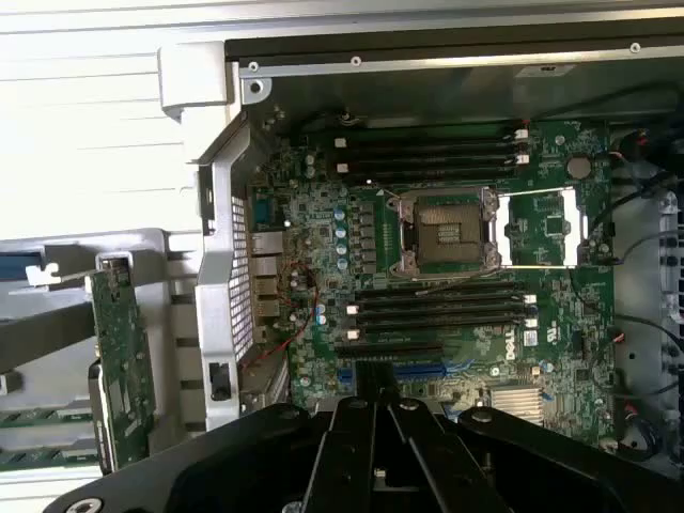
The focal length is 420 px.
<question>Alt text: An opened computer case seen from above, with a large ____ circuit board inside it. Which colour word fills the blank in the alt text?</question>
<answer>Green</answer>
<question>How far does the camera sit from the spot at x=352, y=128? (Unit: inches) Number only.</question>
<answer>13.6</answer>
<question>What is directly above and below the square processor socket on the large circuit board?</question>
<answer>There are rows of long black memory slots above and below the socket.</answer>
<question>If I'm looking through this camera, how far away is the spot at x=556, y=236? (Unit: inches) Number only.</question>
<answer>14.0</answer>
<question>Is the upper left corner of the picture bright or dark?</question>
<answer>Bright</answer>
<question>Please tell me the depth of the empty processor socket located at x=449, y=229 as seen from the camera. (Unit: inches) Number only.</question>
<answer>14.0</answer>
